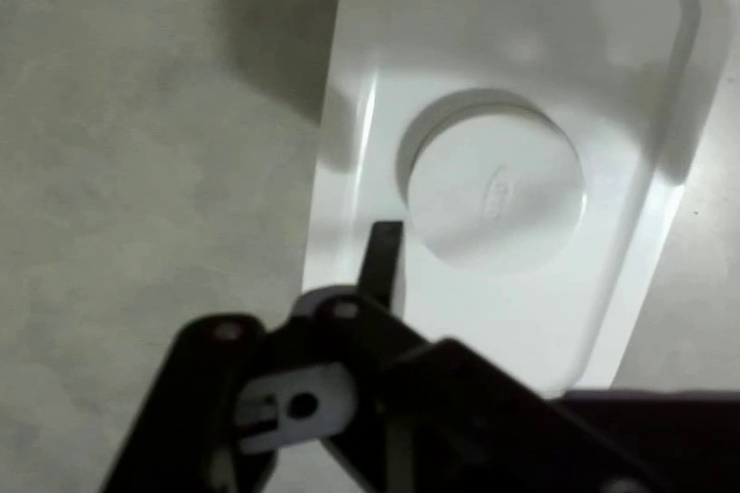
> Does the round white button measure less than 12 cm from side to side?
Yes.
> Tell me the distance from the viewpoint to the round white button. In centimeters, please.
18.9 cm.
